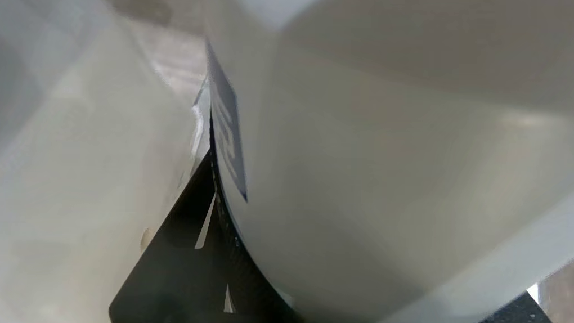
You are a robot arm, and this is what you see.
The point at (98, 19) and the point at (34, 237): which of them is farther from the lens?
point at (98, 19)
Please give distance of the point at (47, 320) from the point at (98, 19). [millimeters]
285
How much distance lies between the point at (125, 71) and the point at (34, 237), point to point (millimeters)?
171
how far behind the point at (47, 320), depth-wise, is the point at (16, 80) (millimeters)?
49
Based on this photo, what's the distance between the point at (119, 23) and the point at (16, 80) (millimeters)?
119
The point at (194, 75) closer than 240 millimeters to the lens? Yes or no?
no
Along the viewing direction, how far away is the point at (125, 71) (millimeters)?
350
Work out how far the point at (119, 23) is from the camera's viewpoint. [millimeters]
373
